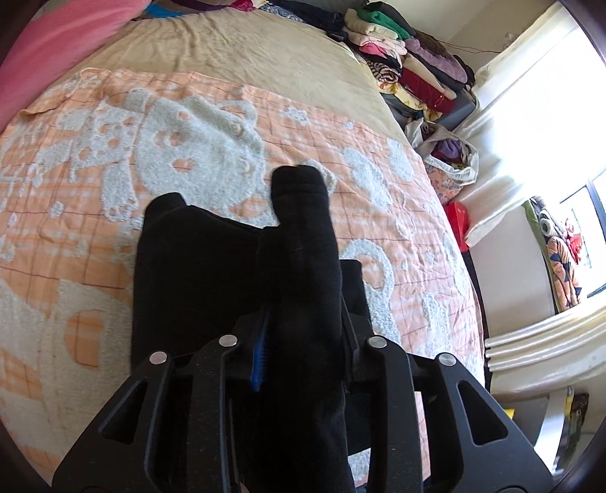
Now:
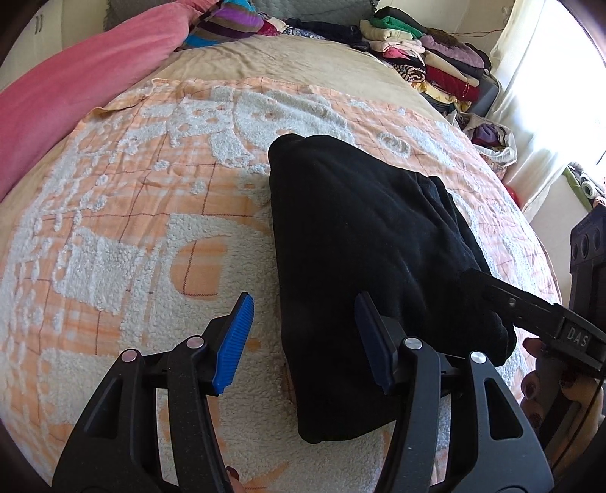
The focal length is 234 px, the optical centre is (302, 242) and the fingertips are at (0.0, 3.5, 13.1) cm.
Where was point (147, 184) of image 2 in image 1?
[42, 237]
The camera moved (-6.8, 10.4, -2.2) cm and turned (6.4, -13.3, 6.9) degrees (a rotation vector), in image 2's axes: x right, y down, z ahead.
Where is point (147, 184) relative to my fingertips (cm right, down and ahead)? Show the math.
Same point in image 1: (42, 237)
Lens distortion: too large to triangulate
Depth by eye ~ 20.6 cm
Right of the camera ~ -16.8 cm
Down from the camera ~ -6.2 cm
From the fingertips = (right, down, depth) - fingertips = (-16.8, -6.2, 20.6) - (0.0, 3.5, 13.1) = (-16.8, -9.7, 7.5) cm
Between the fingers? no
